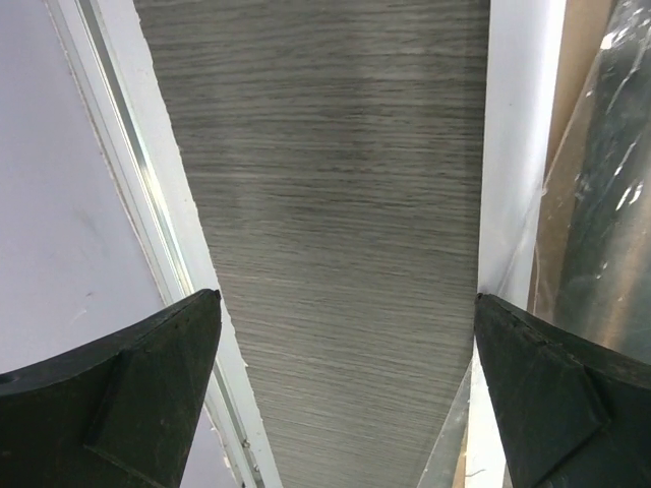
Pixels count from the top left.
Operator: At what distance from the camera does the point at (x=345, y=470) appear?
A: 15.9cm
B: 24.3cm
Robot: B
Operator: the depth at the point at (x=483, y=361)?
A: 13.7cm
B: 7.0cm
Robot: A
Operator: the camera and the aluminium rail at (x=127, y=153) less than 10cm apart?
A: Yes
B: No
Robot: B
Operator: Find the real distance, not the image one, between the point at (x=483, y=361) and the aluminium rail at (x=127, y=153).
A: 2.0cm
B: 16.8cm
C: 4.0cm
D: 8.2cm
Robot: B
